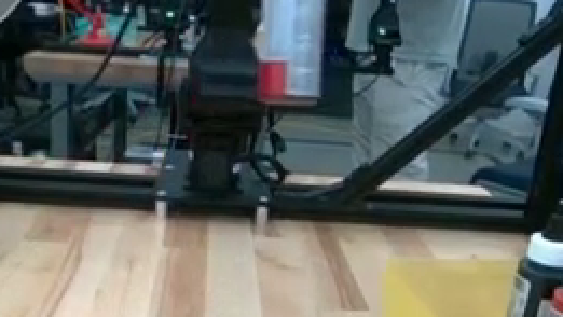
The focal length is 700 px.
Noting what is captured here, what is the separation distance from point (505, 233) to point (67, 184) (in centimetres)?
49.1

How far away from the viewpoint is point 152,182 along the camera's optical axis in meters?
0.789

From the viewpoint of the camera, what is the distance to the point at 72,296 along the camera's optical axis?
527 mm

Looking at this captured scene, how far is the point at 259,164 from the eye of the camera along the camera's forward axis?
795 mm

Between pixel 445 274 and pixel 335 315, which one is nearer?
pixel 445 274

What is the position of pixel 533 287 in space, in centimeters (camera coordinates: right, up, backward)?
(16.4, -8.6, -47.2)

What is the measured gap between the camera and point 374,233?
0.751 metres

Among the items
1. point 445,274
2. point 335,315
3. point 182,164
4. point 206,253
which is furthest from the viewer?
point 182,164

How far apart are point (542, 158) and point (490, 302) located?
359 mm

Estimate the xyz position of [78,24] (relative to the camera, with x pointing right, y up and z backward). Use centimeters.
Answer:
(-61.6, 40.2, -212.2)

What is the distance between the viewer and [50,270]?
56.9cm

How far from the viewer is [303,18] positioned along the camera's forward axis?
400mm

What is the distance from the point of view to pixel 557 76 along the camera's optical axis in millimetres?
817

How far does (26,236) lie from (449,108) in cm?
46.5

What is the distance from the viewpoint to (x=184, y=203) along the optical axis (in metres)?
0.734

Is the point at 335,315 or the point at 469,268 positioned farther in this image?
the point at 335,315

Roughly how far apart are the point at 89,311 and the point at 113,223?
20.0 cm

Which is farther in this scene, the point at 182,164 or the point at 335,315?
the point at 182,164

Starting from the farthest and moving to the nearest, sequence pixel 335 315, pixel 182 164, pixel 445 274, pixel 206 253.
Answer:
pixel 182 164 → pixel 206 253 → pixel 335 315 → pixel 445 274

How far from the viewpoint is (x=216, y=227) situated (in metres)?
0.713

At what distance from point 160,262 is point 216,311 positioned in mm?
107

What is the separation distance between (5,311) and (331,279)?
0.915ft

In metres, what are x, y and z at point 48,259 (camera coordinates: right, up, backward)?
(-0.206, -0.089, -0.594)
